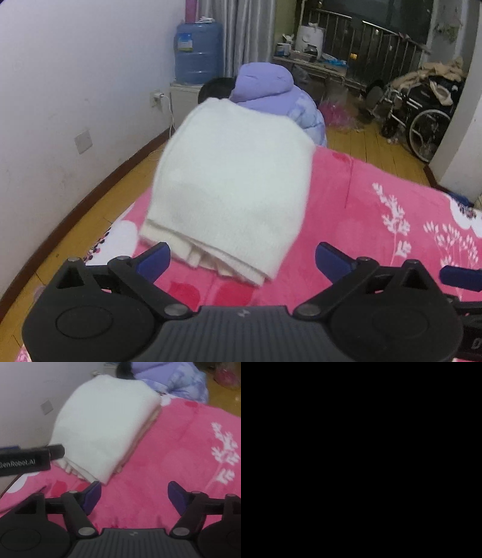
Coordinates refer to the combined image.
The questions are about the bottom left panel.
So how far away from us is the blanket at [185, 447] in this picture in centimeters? 37.3 cm
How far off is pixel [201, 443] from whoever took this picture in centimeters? 36.8 cm
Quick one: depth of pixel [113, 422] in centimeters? 35.5 cm
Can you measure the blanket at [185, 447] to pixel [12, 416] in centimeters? 110.6 cm
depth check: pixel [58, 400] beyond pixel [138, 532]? yes
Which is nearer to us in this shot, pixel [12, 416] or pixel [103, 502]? pixel [103, 502]
